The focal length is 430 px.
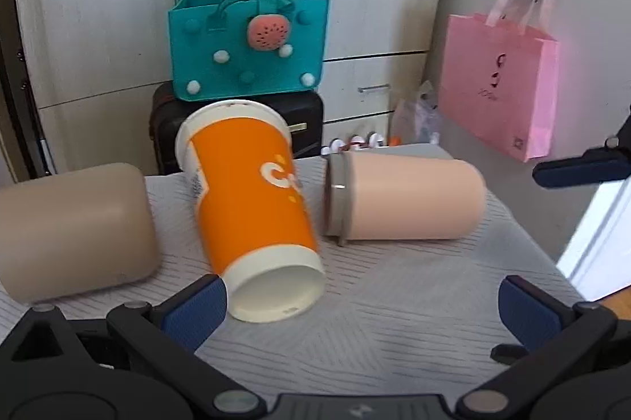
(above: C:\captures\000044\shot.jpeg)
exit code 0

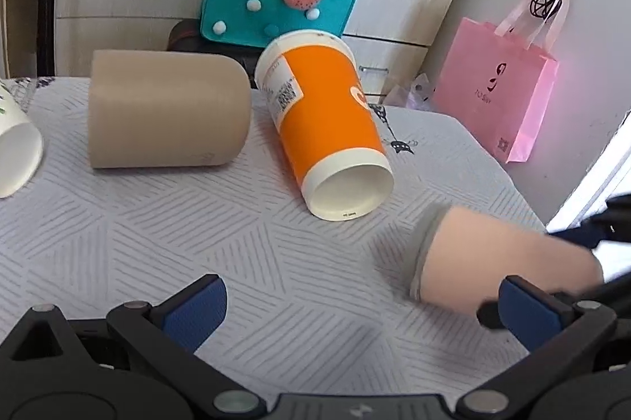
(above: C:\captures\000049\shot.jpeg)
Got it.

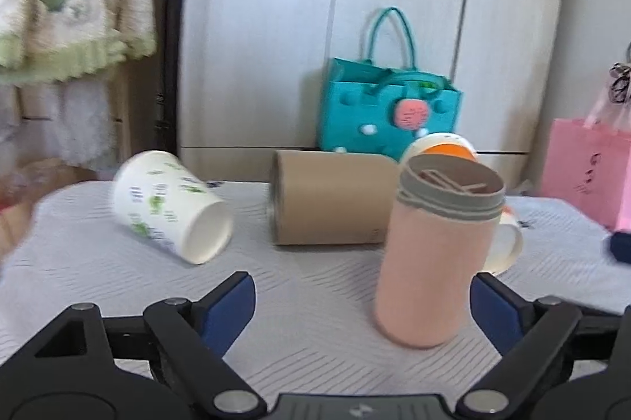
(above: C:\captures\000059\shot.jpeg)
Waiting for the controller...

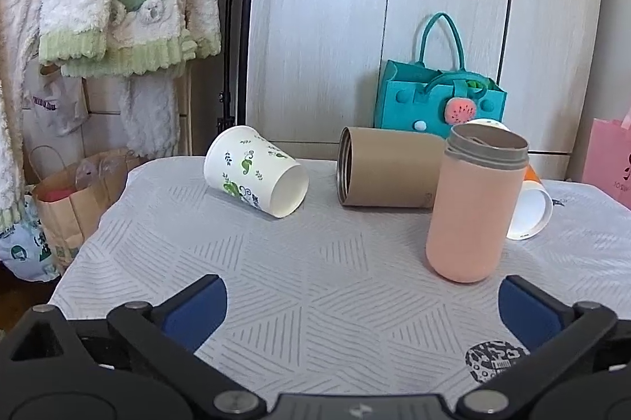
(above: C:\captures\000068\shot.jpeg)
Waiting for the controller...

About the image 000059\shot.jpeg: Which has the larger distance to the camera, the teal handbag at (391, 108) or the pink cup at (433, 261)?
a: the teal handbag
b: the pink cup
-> a: the teal handbag
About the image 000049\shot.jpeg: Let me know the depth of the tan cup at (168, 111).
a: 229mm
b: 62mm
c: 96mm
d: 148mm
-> a: 229mm
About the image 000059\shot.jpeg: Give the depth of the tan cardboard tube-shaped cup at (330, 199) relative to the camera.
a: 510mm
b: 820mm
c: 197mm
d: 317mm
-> d: 317mm
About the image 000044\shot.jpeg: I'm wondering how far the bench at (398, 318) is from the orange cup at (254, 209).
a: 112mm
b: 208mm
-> a: 112mm
